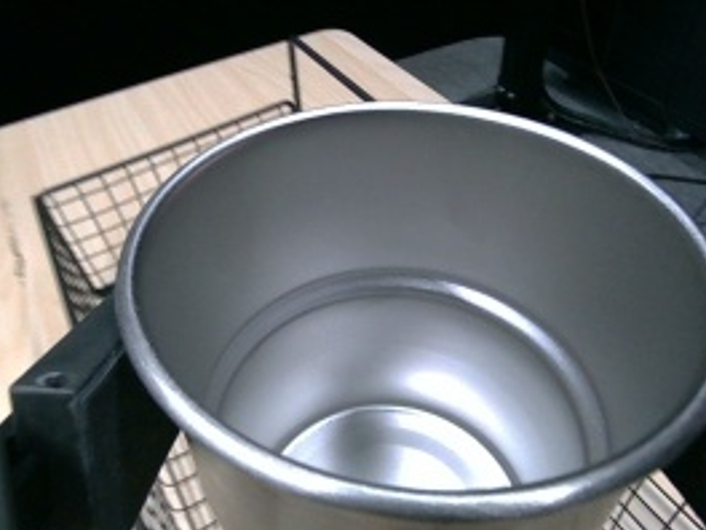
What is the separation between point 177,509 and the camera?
24.7 cm

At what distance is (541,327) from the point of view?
0.376ft

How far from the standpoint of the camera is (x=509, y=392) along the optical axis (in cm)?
12.2

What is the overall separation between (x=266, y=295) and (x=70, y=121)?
0.452 metres

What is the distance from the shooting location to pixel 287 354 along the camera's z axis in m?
0.126

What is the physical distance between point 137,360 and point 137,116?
0.474m

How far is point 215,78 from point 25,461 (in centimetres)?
50.8

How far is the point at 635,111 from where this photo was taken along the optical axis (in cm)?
152.1

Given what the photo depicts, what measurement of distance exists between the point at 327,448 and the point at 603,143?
1589mm

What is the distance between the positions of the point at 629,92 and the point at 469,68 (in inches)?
19.05

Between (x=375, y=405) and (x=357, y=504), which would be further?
(x=375, y=405)

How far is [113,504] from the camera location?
0.072 meters

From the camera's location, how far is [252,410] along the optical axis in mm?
119

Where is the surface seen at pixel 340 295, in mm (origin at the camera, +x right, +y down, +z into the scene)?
(-3, 7, 128)

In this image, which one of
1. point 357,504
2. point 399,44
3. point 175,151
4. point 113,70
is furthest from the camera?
point 399,44

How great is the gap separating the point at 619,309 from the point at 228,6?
1068mm

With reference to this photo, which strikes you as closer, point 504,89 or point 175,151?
point 175,151

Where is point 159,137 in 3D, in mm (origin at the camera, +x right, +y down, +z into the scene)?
(-155, -102, 461)

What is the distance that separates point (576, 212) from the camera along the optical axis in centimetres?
9.8

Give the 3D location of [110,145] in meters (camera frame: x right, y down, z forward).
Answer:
(-0.192, -0.095, 0.457)

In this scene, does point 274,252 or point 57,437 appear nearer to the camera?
point 57,437

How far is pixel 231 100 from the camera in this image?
0.495m

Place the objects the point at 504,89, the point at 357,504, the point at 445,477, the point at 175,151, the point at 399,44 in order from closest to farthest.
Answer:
1. the point at 357,504
2. the point at 445,477
3. the point at 175,151
4. the point at 399,44
5. the point at 504,89
